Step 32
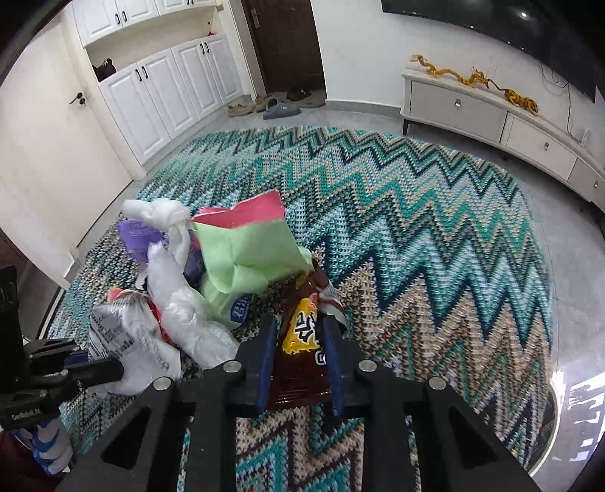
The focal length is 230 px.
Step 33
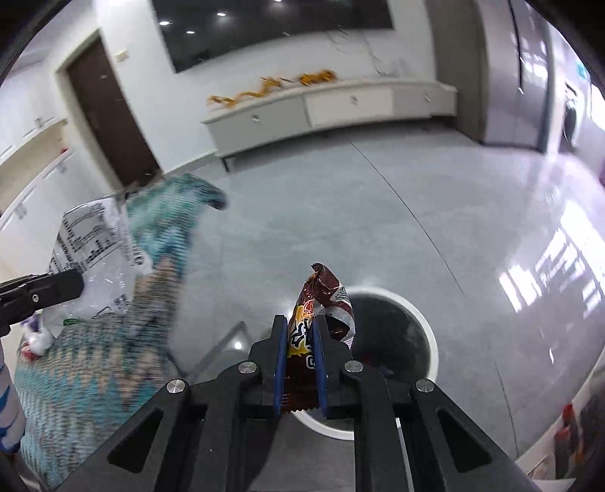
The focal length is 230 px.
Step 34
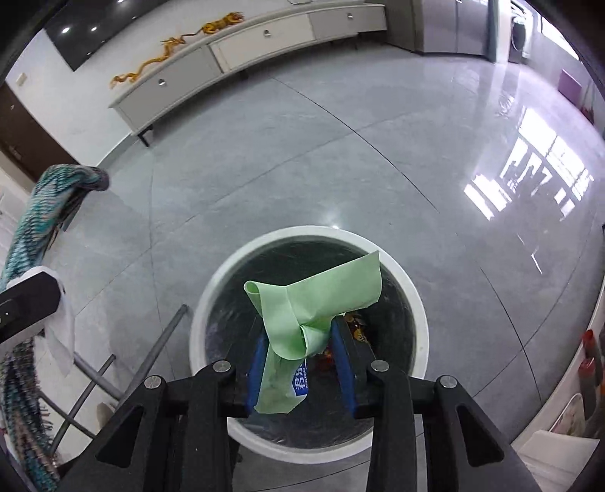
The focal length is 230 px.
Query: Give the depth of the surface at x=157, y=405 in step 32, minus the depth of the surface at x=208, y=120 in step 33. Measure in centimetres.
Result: -112.3 centimeters.
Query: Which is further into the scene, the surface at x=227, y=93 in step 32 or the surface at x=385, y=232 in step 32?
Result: The surface at x=227, y=93 in step 32.
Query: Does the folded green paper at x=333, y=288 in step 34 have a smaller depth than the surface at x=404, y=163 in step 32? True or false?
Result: True.
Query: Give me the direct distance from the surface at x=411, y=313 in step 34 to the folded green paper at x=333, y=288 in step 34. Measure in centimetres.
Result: About 12.9 centimeters.
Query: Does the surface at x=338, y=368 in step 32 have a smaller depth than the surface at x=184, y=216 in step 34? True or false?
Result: True.
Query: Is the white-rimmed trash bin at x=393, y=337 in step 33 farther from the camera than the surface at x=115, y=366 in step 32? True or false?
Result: True.
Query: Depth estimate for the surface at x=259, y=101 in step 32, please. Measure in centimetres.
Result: About 183.2 centimeters.
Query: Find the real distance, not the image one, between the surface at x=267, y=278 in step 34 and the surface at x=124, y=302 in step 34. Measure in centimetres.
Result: About 67.0 centimeters.
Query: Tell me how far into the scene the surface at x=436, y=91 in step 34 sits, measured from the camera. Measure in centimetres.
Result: About 71.8 centimeters.
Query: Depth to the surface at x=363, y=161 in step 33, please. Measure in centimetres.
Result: About 119.2 centimeters.
